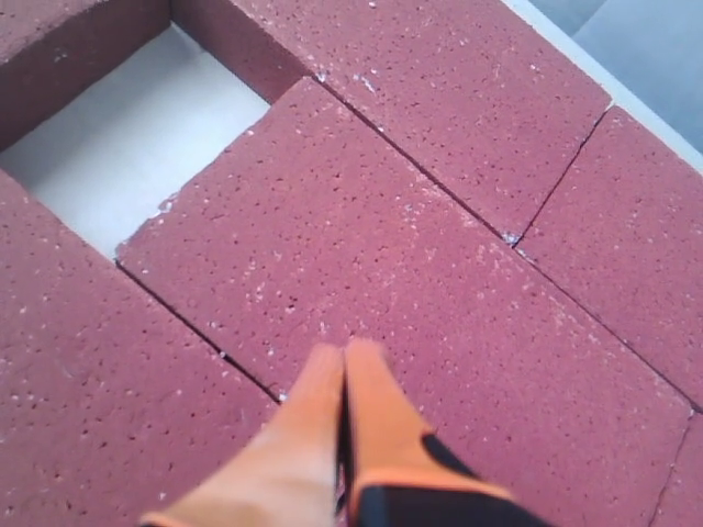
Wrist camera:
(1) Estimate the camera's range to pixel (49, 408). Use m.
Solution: That's 0.181m.
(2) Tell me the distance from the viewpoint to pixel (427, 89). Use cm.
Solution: It's 26.6cm away.
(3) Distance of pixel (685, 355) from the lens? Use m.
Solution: Close to 0.258m.
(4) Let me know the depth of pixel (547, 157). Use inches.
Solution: Looks like 10.7in.
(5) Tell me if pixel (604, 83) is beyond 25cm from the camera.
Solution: yes
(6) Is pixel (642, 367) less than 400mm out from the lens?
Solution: yes
